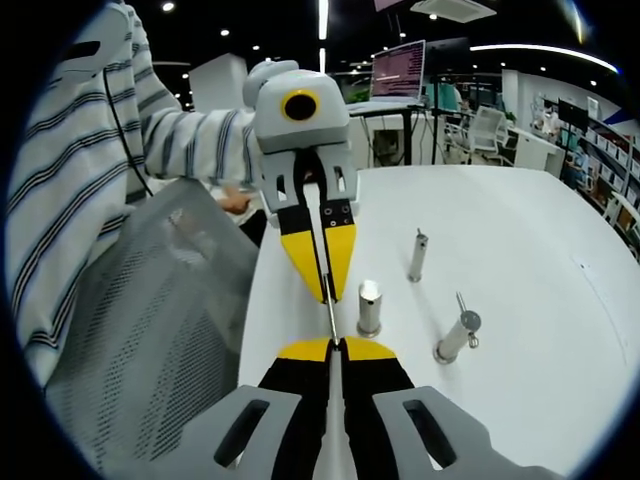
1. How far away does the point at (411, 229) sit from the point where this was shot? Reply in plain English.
From where the picture was taken, the point at (411, 229) is about 0.323 meters away.
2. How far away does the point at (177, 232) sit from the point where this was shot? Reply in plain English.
From where the picture was taken, the point at (177, 232) is about 0.214 meters away.
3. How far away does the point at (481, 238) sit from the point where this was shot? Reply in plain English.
From where the picture was taken, the point at (481, 238) is about 0.284 meters away.
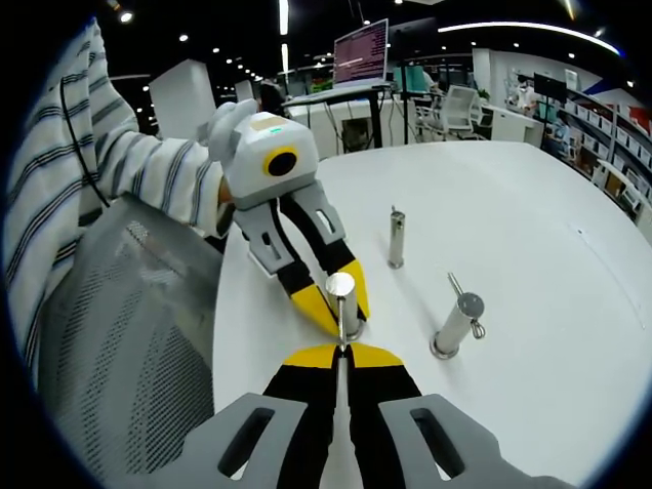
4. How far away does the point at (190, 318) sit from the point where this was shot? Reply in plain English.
From where the picture was taken, the point at (190, 318) is about 0.212 meters away.
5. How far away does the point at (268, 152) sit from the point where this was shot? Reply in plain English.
From where the picture was taken, the point at (268, 152) is about 0.132 meters away.
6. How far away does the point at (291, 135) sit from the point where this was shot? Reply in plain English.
From where the picture was taken, the point at (291, 135) is about 0.134 meters away.
